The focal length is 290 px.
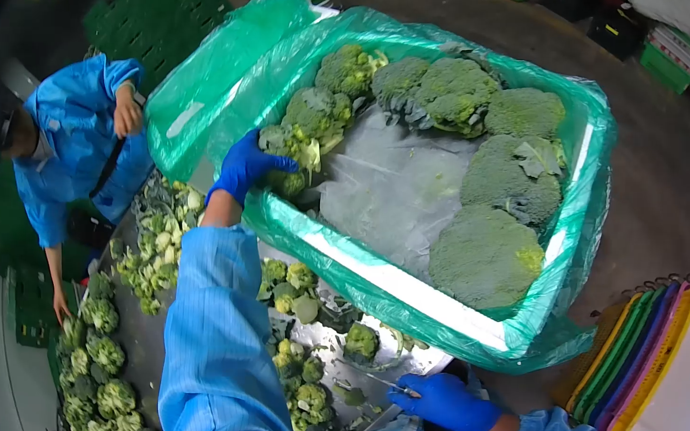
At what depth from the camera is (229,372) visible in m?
0.224

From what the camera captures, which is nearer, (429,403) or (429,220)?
(429,403)

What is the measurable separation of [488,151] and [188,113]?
0.724 m

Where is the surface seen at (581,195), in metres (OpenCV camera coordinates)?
(0.272, -0.029, 0.258)

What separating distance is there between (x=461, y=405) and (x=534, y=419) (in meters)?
0.110

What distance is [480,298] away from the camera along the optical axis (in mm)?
275

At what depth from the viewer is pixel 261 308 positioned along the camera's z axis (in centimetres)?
32.3

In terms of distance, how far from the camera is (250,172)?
395mm

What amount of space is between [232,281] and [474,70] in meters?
0.433

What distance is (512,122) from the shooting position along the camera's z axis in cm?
33.1

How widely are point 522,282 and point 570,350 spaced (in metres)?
0.115

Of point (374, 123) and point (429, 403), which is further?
point (374, 123)

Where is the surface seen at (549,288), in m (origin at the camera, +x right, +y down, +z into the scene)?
(0.208, 0.074, 0.239)

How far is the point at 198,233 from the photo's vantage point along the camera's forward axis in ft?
0.985

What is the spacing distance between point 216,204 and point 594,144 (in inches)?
19.26

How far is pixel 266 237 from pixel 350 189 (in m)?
0.181

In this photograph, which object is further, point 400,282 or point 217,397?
point 400,282

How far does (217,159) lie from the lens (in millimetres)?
468

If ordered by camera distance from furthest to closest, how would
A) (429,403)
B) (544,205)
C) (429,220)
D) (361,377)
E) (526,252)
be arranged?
1. (361,377)
2. (429,220)
3. (429,403)
4. (544,205)
5. (526,252)

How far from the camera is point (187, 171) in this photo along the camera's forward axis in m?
0.603

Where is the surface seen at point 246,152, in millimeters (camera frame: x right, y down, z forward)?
(-145, -92, 403)

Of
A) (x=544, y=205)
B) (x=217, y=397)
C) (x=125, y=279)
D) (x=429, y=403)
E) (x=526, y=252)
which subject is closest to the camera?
(x=217, y=397)

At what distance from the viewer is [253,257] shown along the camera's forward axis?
33.6 centimetres
